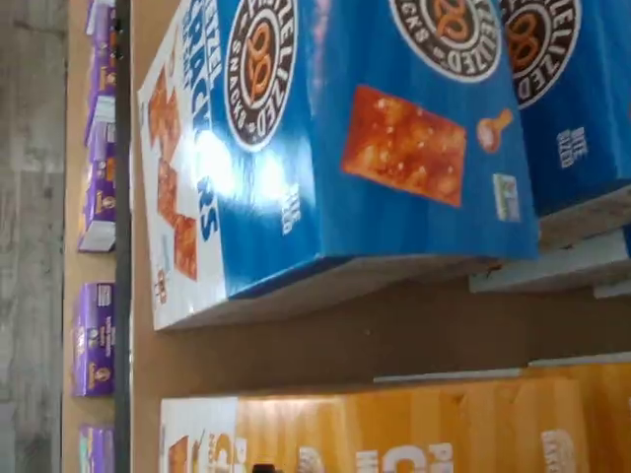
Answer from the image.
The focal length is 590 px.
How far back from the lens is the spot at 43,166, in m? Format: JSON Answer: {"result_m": 1.01}
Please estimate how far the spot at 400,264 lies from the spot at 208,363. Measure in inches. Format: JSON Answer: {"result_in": 8}
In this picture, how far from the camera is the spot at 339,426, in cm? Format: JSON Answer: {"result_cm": 14}
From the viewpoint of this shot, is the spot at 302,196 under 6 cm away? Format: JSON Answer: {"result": false}
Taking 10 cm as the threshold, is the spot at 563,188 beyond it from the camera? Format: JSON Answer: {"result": true}
